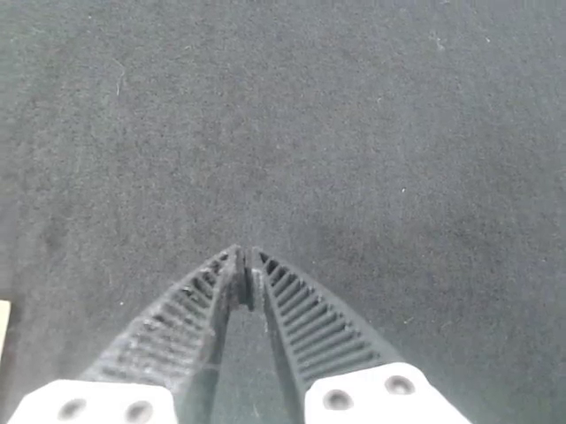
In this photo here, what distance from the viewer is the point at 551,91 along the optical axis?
0.689 ft

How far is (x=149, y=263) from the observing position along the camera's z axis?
17.2 cm

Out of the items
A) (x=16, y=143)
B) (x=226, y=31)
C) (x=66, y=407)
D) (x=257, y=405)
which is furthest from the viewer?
(x=226, y=31)

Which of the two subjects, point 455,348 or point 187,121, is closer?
point 455,348

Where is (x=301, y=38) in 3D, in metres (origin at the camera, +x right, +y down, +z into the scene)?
(0.012, -0.087, 0.208)

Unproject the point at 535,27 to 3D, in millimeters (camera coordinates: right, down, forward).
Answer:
(142, -98, 221)

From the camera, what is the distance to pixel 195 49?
0.202 meters

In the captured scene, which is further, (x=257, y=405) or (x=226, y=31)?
(x=226, y=31)

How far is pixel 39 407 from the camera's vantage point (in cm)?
7.0

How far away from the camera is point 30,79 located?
0.191m

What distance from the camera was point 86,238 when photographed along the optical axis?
0.173 metres

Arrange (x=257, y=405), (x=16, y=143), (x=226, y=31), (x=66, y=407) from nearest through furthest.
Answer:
(x=66, y=407) < (x=257, y=405) < (x=16, y=143) < (x=226, y=31)

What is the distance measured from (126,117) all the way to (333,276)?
121mm

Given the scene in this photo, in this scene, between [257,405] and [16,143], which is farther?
[16,143]

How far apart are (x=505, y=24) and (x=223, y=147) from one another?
170mm

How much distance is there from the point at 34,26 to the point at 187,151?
10.2 centimetres

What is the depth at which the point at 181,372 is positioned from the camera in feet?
0.267

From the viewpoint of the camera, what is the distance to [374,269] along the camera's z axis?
17.7cm

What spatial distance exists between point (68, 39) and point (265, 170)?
0.388 feet

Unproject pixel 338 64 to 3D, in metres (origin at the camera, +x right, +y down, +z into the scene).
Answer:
(0.031, -0.072, 0.205)

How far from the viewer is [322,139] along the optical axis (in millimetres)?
193

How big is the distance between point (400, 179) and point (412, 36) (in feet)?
0.268

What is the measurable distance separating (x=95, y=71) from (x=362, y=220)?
146 millimetres
